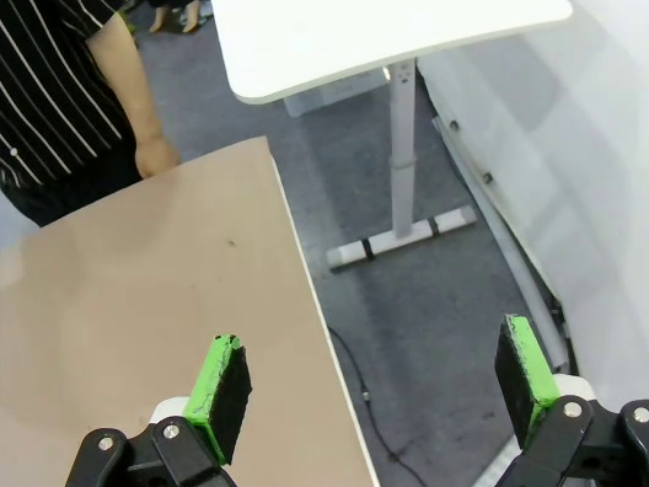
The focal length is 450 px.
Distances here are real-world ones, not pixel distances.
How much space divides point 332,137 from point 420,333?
0.90m

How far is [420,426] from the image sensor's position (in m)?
1.22

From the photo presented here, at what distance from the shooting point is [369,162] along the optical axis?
5.624ft

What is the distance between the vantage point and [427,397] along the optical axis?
1255 millimetres

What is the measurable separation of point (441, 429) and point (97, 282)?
41.79 inches

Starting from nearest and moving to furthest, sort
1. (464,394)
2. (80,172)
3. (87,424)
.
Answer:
(87,424) < (80,172) < (464,394)

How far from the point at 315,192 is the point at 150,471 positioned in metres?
1.60

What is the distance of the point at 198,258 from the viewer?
531 mm

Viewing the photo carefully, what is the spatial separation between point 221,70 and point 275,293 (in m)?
1.91

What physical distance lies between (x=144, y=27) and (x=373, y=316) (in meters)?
2.31

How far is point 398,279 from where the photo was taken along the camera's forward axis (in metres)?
1.45

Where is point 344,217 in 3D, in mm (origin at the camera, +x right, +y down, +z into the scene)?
(73, -95, 1595)

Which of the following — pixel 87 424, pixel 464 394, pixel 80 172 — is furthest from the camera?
pixel 464 394

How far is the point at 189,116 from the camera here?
76.42 inches

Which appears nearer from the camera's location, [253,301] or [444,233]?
[253,301]

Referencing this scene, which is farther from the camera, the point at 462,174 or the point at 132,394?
the point at 462,174

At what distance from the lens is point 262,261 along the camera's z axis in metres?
0.52

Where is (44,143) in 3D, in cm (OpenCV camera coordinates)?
(-43.8, -15.4, 58.3)

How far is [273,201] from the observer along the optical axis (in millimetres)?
563

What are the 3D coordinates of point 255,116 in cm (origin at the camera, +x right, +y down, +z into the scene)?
(-31.1, -56.6, 190.2)

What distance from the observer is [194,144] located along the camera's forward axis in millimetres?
1844

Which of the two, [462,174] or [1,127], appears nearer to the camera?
[1,127]

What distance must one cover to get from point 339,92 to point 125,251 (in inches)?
59.33
